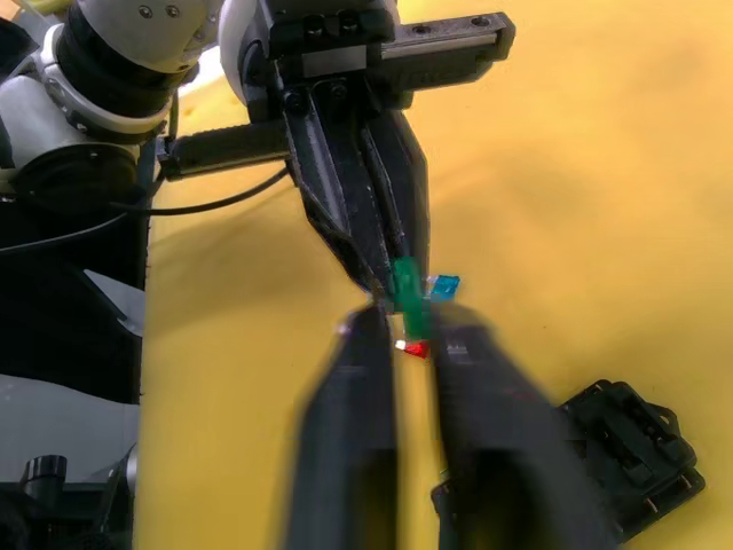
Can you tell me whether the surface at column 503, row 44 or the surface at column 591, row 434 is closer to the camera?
the surface at column 503, row 44
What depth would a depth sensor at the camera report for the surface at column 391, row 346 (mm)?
76 mm
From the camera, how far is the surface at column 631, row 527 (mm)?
154 mm
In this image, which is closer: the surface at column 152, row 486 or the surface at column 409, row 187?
the surface at column 409, row 187
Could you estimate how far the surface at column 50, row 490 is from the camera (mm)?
569 mm
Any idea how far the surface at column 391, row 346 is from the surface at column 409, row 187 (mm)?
56 mm
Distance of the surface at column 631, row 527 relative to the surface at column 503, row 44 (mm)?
167 mm
